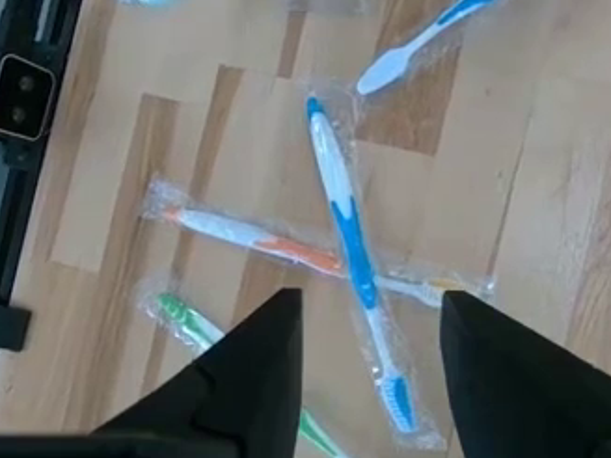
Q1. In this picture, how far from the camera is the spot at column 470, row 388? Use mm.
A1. That's 89 mm.

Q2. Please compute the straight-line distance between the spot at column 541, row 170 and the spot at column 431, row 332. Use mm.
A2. Best guess: 105 mm.

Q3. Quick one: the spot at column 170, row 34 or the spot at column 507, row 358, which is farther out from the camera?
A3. Probably the spot at column 170, row 34.

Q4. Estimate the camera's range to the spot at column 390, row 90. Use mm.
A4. The spot at column 390, row 90 sits about 334 mm away.

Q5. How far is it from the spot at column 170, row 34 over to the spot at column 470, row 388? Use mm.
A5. Approximately 323 mm.

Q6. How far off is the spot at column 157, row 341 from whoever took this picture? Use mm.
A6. Somewhere near 357 mm.

